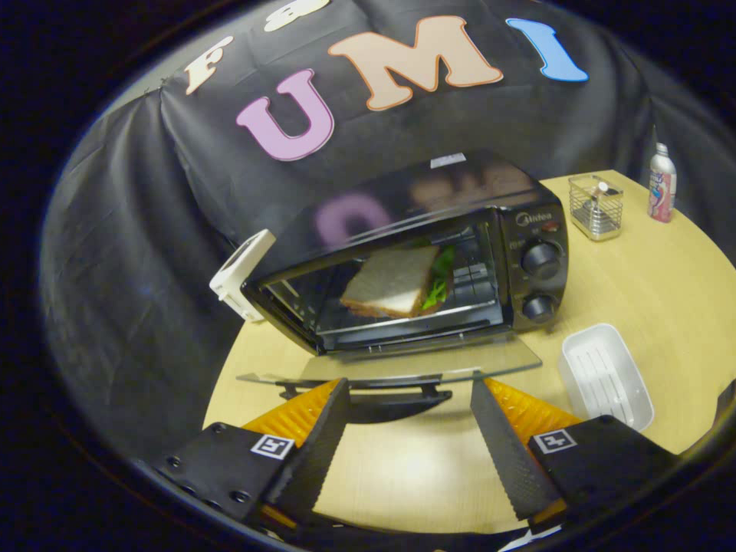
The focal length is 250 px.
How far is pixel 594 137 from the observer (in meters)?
0.375

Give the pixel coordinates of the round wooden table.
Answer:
(682,291)

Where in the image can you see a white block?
(241, 276)

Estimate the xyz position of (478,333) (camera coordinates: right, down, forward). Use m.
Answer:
(0.119, 0.073, 0.247)

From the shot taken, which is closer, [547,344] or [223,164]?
[547,344]

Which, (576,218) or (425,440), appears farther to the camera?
(576,218)

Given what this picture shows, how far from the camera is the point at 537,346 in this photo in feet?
0.783

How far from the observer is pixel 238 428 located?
0.233ft

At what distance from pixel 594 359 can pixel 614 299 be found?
12.1 centimetres

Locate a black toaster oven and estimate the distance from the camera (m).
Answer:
(529, 229), 0.163 m

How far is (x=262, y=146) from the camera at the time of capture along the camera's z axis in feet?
2.125

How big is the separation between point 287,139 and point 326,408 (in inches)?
30.91

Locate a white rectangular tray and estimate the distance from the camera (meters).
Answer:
[602,376], 0.156 meters

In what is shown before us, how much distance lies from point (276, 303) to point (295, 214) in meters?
0.614

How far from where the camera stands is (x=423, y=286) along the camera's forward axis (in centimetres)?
25.8

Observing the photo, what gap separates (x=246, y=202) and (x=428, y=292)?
812 millimetres

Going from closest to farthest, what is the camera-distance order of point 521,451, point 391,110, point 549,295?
1. point 521,451
2. point 549,295
3. point 391,110

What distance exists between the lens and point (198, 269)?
0.796 metres

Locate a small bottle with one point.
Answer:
[662, 184]

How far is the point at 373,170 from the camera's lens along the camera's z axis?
0.661m

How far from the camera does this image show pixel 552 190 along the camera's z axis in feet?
1.577

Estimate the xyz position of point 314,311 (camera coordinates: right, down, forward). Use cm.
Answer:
(-7.5, 5.6, 34.3)

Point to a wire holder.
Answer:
[595,208]
